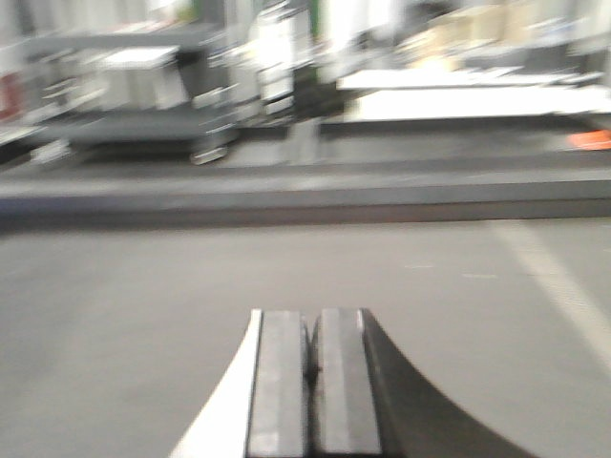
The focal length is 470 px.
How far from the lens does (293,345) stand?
0.327 ft

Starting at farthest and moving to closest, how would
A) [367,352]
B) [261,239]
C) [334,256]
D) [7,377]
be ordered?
[261,239] > [334,256] > [7,377] > [367,352]

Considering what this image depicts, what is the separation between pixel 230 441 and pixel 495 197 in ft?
3.110

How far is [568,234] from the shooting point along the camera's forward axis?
89.5 centimetres

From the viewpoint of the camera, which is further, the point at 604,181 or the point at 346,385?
the point at 604,181

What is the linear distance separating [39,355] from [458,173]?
2.770 feet

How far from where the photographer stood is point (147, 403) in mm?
542

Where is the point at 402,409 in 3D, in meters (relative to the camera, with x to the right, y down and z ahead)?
(0.016, 0.033, 0.079)

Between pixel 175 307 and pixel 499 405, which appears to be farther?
pixel 175 307

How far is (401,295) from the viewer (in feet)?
2.383

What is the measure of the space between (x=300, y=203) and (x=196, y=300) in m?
0.298

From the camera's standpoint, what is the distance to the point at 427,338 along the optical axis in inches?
24.87

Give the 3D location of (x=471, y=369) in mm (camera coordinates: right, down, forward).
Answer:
(202, 192, 574)

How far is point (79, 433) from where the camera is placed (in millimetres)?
503

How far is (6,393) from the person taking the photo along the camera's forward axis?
0.560 m

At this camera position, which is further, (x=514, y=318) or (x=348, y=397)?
(x=514, y=318)

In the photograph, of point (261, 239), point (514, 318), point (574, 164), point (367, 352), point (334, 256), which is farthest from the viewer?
point (574, 164)

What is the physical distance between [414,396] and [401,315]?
0.620 m

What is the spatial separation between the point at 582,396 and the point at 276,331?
55.9 cm

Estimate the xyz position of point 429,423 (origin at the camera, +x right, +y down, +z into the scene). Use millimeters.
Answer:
(20, 34, 76)

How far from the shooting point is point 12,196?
3.149 feet

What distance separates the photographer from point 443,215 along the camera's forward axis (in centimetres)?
94.3

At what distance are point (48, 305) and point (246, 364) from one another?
755 millimetres
